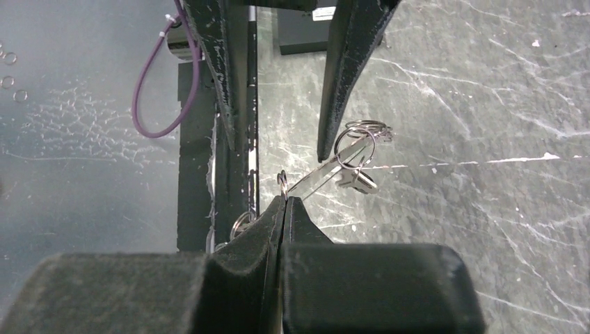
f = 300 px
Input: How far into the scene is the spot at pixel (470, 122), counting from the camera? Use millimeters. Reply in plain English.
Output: The camera is separated from the spot at pixel (470, 122) by 442 millimeters.
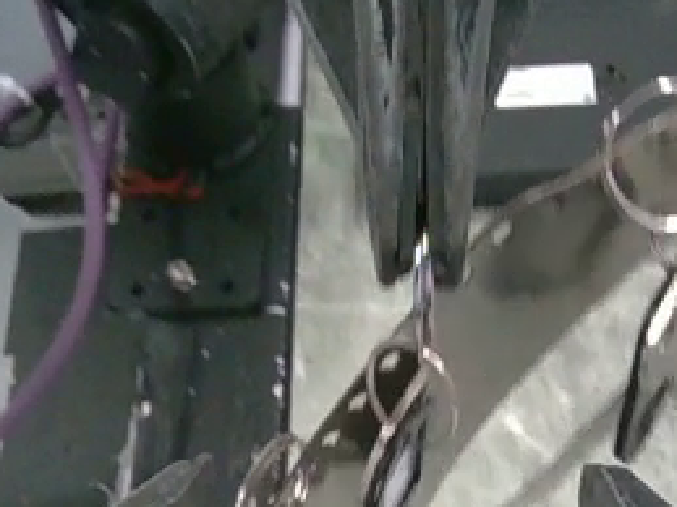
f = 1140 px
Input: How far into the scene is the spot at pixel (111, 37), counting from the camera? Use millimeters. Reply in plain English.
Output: The camera is separated from the spot at pixel (111, 37) by 449 millimeters.
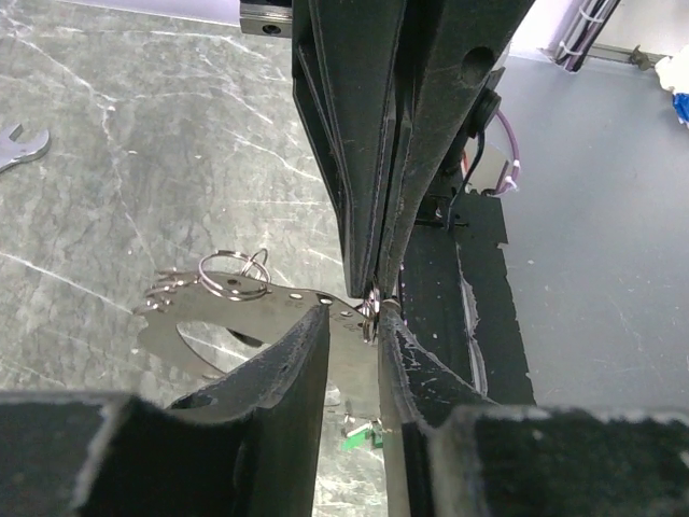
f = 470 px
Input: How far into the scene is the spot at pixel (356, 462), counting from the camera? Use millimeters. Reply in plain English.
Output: The camera is separated from the spot at pixel (356, 462) by 361 millimeters.
